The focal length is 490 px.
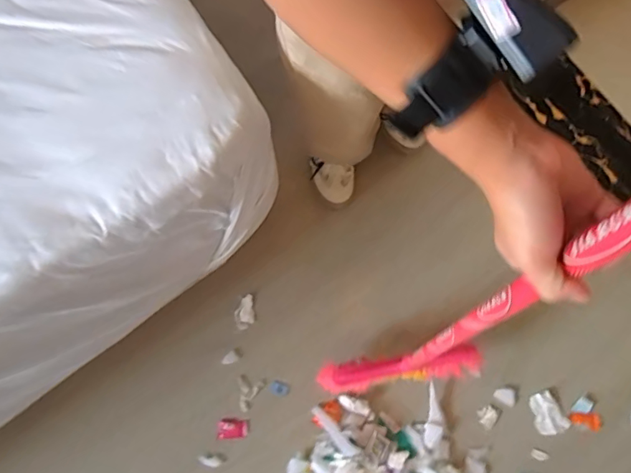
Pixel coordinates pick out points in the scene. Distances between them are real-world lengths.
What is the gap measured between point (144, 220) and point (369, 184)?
0.72 meters

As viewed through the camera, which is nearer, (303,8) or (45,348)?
(303,8)

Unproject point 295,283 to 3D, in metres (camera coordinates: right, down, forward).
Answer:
(-0.046, 0.107, 1.114)

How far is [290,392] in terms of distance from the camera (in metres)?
1.05

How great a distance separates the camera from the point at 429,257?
108.7cm

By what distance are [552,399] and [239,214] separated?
0.80 metres

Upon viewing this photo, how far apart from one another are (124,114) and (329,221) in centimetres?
67.4

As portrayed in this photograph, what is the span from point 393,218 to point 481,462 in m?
0.56

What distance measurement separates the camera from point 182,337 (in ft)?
3.46

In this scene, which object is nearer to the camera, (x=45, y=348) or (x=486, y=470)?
(x=45, y=348)

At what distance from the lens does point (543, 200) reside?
29.3cm

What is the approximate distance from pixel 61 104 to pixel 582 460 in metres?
1.15

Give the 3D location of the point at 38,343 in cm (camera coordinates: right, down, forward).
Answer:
(-35.0, 13.6, 61.7)

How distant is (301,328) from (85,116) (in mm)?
669

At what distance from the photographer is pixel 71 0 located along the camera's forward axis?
59.7cm

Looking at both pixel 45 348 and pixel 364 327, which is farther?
pixel 364 327

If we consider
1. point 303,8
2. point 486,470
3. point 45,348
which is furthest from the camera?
point 486,470

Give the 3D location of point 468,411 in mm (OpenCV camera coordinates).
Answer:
(324, 371, 1036)

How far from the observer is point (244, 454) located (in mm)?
1030

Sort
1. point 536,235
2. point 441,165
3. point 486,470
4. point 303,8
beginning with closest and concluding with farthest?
1. point 303,8
2. point 536,235
3. point 486,470
4. point 441,165

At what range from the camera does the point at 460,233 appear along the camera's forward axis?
108.0 centimetres

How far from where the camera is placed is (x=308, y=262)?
3.716ft

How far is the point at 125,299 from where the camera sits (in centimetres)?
67.1
